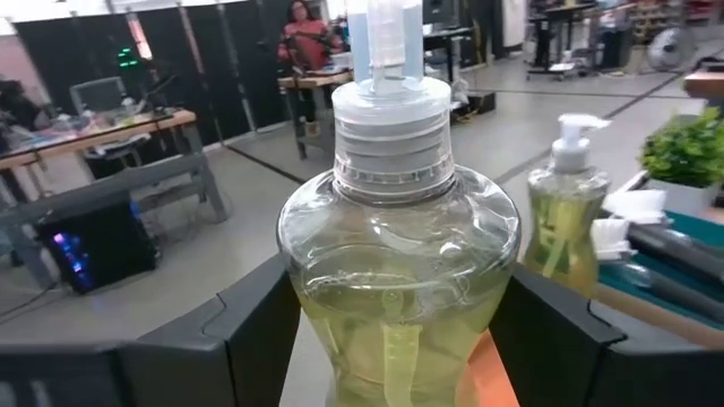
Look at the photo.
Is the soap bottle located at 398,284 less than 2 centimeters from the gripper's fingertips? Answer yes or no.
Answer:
no
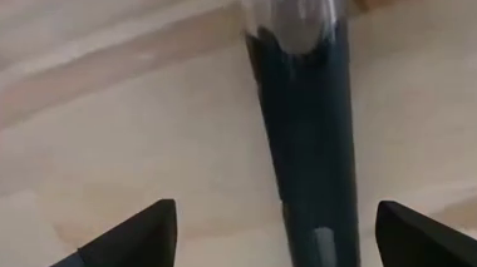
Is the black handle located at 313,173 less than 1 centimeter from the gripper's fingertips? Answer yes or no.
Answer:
no
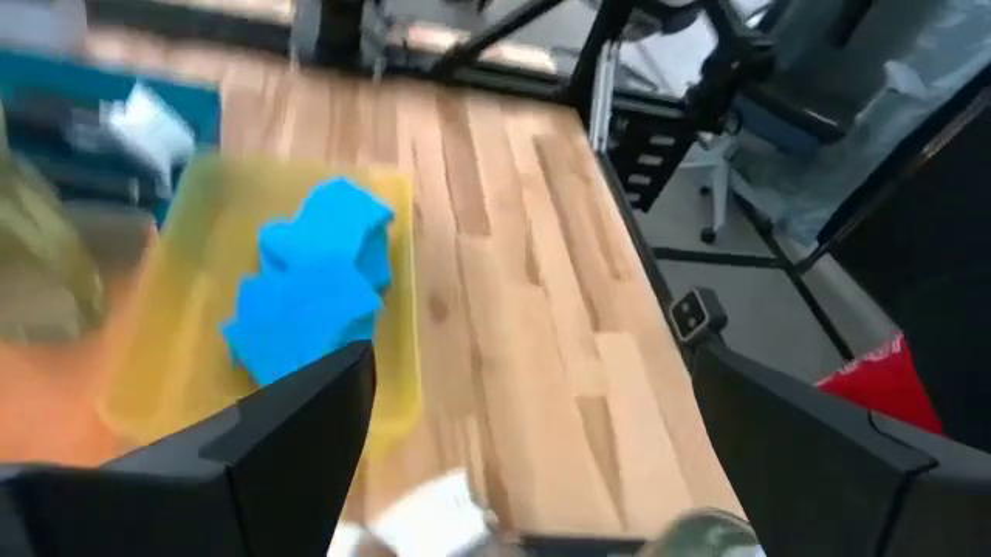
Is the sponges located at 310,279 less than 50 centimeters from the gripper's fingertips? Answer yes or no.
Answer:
yes
